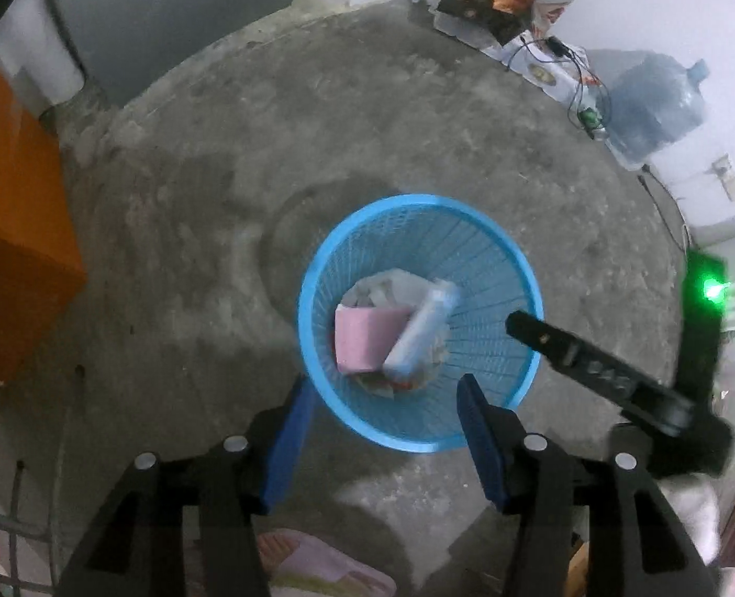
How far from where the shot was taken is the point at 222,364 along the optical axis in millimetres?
452

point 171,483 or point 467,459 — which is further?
point 467,459

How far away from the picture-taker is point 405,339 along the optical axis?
398mm

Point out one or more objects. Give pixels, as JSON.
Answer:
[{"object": "blue basket", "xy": [516, 305]}]

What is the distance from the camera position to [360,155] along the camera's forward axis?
54.8 centimetres

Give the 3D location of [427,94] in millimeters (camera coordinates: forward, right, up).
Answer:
(606, 127, 458)

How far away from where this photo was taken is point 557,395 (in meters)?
0.538

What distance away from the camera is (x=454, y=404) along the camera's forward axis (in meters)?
0.351

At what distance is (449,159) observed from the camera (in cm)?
58.0

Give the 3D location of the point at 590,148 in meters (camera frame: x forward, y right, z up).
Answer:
(0.690, 0.636, 0.443)

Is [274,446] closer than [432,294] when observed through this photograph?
Yes

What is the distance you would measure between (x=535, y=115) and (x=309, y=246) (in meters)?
0.685

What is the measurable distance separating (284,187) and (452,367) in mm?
395

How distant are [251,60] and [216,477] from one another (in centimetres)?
79.9

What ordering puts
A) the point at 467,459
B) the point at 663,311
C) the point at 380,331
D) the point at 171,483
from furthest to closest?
the point at 663,311
the point at 467,459
the point at 380,331
the point at 171,483

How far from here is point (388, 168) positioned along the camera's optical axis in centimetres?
55.2

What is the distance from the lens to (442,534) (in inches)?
18.12

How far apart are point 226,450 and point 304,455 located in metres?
0.432
